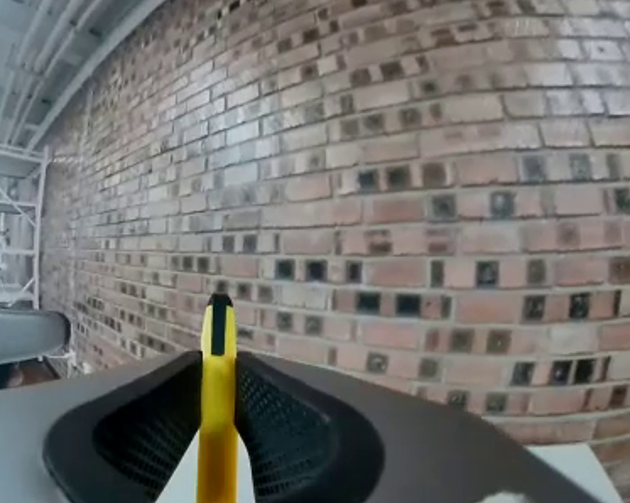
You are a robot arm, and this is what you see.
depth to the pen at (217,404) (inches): 4
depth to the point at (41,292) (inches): 52
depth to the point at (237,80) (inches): 25
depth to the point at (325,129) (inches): 22
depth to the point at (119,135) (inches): 34
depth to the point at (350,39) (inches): 21
